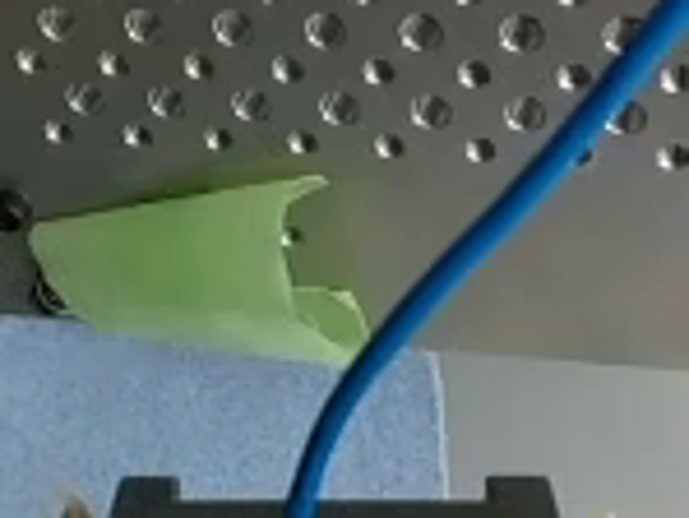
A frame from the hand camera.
Q: Work out how far the spot at <173, 43> is from the camera's viewpoint. A rough figure will do.
A: I'd estimate 0.30 m.
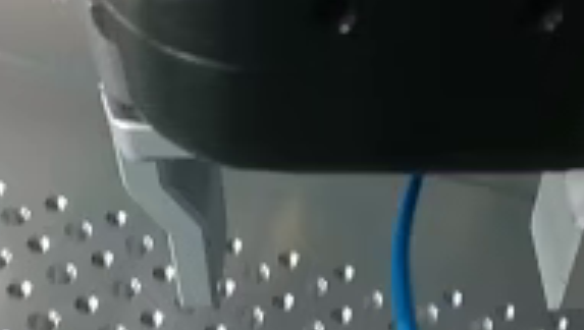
Q: Work out how far the spot at <499, 307> is from the camera's viewpoint. A rough figure will do.
A: I'd estimate 0.33 m.
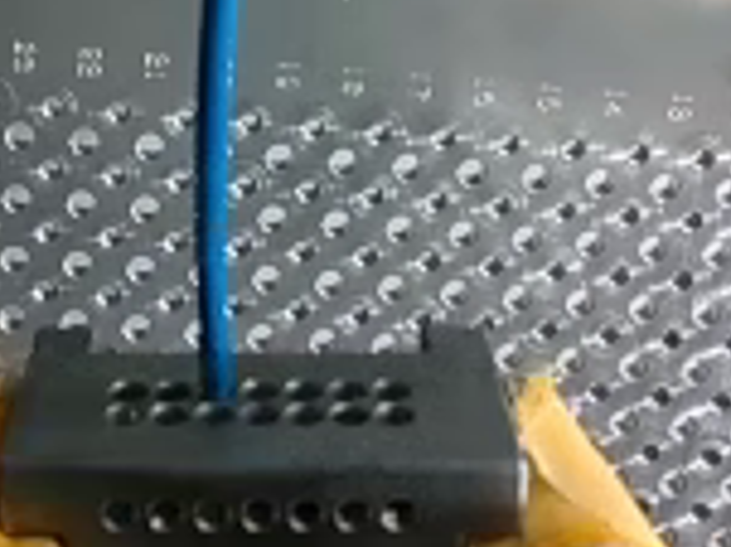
Q: Work out how far the spot at <137, 181> is from the camera's viewpoint. A rough figure will do.
A: I'd estimate 0.44 m.
